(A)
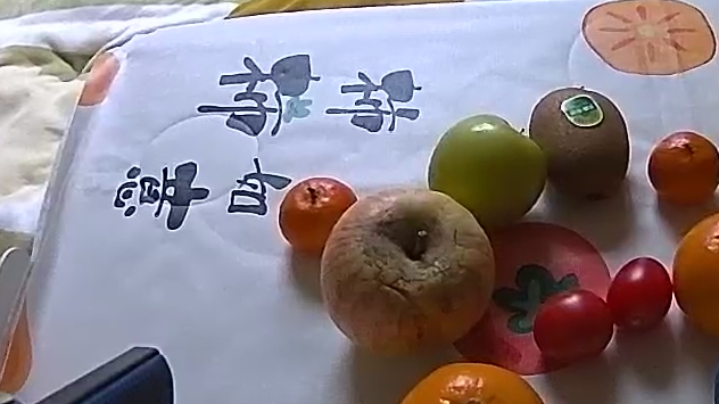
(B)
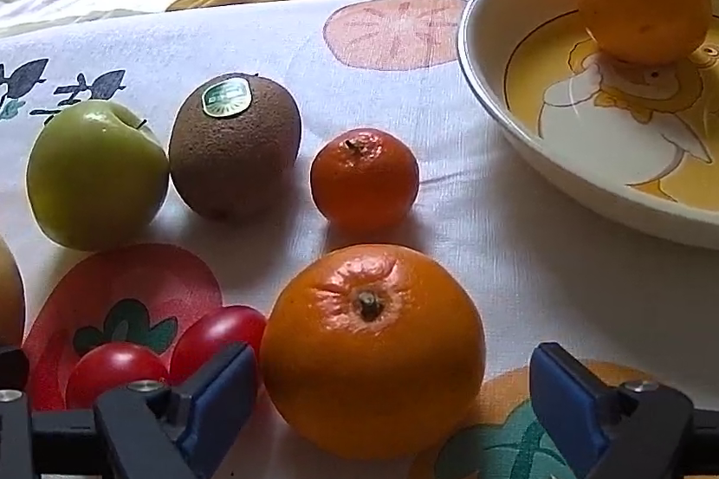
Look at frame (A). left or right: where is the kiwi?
right
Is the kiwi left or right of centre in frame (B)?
left
